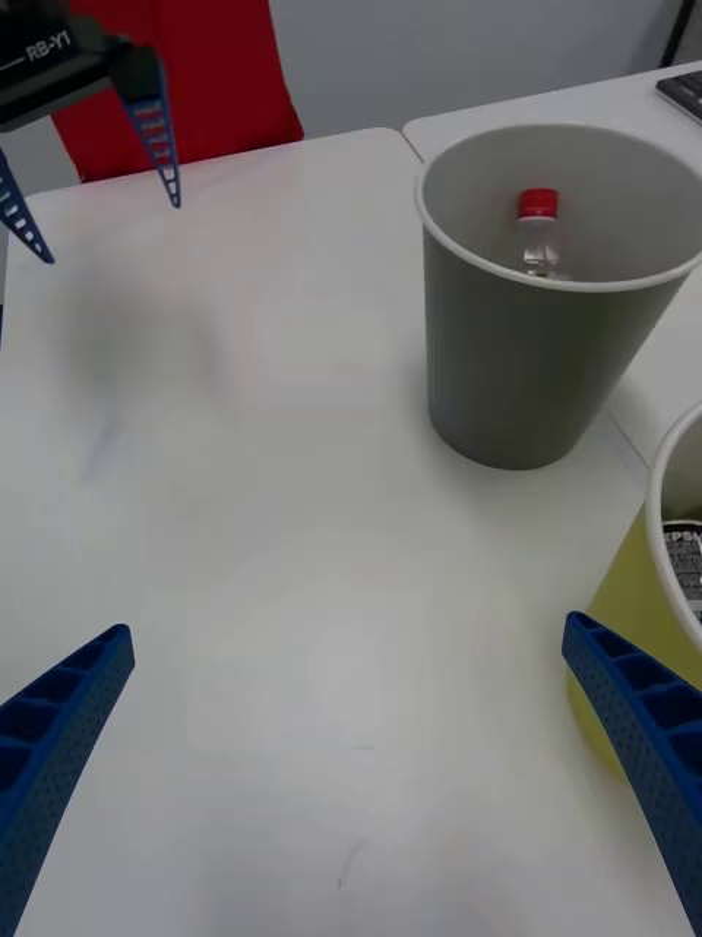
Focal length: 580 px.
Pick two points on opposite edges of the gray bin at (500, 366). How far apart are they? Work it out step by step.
Real span ≈ 27.2 cm
Edge pixels: (559, 125), (559, 457)
Span in pixels = 457 - 125 = 332 px
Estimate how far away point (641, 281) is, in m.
0.334
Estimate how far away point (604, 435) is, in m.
0.555
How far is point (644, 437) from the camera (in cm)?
55.1
